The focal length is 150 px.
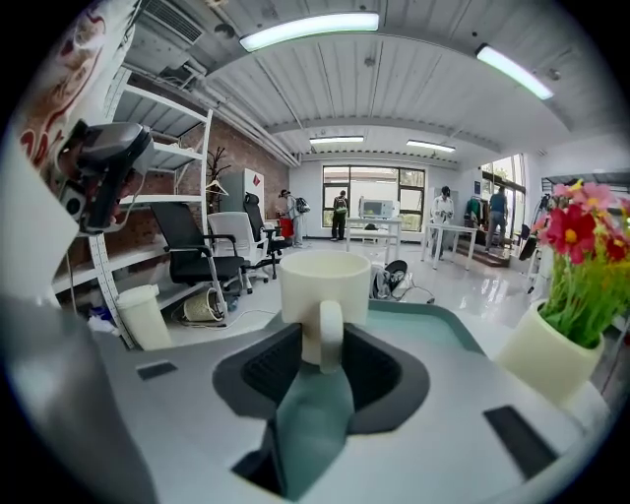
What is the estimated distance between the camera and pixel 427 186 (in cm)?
419.8

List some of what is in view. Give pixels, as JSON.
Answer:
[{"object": "cup", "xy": [325, 281]}]

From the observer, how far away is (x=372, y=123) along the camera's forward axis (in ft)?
7.953

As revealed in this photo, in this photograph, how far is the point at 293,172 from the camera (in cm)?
488.2

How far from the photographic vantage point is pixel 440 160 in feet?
12.263

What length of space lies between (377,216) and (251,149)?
309.2 cm

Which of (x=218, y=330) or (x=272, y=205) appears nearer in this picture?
(x=218, y=330)

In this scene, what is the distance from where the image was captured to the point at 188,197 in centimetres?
107.3

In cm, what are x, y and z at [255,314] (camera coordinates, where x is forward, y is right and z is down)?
(122.4, -59.5, 58.1)

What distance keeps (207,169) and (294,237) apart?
254.1 centimetres

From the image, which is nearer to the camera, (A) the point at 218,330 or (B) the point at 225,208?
(A) the point at 218,330

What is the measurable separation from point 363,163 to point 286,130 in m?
2.830

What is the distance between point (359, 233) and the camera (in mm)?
2085

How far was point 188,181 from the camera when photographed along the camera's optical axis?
5.089ft

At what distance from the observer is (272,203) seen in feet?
12.908

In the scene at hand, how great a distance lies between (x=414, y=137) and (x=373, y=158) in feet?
5.155

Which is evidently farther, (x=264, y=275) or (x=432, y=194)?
(x=432, y=194)

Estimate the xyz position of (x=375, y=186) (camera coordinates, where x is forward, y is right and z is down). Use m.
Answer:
(4.667, 1.852, -2.180)
